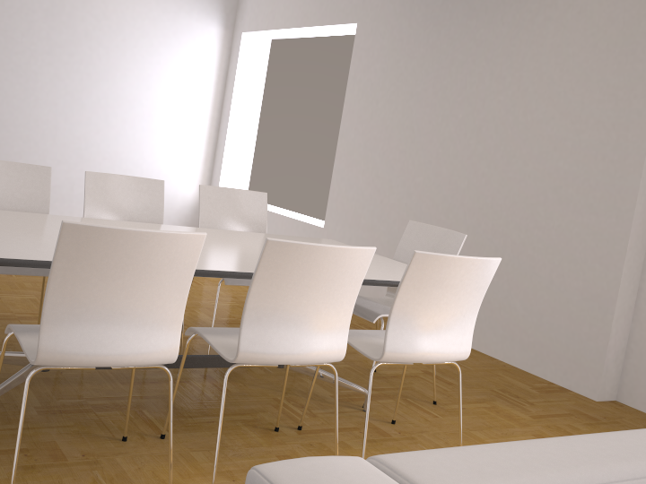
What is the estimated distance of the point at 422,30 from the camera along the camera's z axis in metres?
6.55

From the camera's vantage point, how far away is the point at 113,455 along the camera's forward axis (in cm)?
298

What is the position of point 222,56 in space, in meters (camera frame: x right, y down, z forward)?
(-1.20, -2.22, 9.39)

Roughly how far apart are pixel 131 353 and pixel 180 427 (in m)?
0.91

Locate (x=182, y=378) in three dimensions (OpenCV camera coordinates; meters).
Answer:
(-0.71, 0.69, 4.02)

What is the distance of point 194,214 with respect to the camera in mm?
9579

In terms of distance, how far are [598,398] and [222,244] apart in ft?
8.61

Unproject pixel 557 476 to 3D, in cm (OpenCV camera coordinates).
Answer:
(33, 33, 116)

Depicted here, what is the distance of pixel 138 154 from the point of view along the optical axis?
905cm

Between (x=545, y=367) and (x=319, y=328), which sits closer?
(x=319, y=328)

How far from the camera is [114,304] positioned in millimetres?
2503

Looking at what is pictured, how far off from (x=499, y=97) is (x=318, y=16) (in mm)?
2733

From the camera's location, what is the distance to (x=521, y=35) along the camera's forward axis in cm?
566

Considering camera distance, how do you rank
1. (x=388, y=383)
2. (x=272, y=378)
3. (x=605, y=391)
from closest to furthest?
(x=272, y=378) < (x=388, y=383) < (x=605, y=391)

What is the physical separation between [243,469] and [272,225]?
5.37 m

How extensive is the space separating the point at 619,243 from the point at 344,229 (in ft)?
9.33

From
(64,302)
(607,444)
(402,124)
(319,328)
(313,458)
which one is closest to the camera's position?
(313,458)

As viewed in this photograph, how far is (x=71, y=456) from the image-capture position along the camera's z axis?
2.91m

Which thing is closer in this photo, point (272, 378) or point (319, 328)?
point (319, 328)

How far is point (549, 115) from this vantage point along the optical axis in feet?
17.8

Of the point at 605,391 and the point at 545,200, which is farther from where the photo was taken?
the point at 545,200

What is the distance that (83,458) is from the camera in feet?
9.55

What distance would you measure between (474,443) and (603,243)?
1.82 metres
